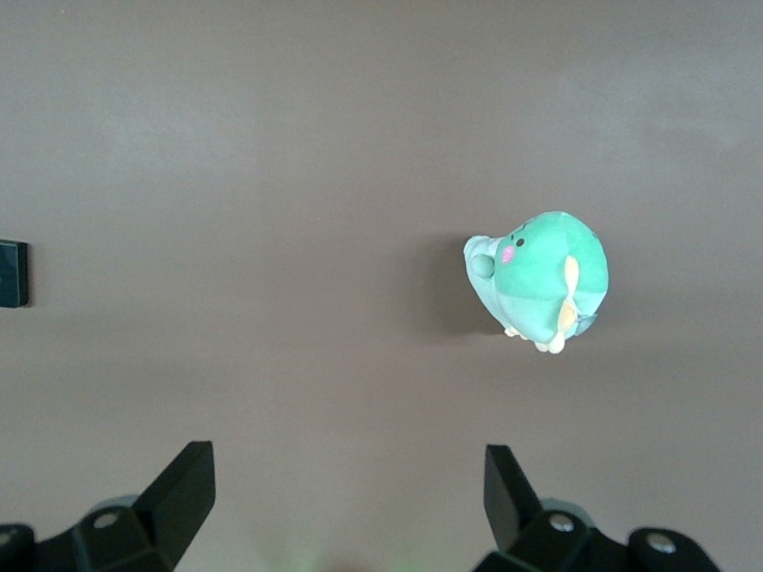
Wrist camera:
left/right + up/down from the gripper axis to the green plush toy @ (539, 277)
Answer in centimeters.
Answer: 15.2 centimeters to the right and 4.0 centimeters up.
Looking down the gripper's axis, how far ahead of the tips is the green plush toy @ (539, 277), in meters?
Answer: ~0.254 meters.
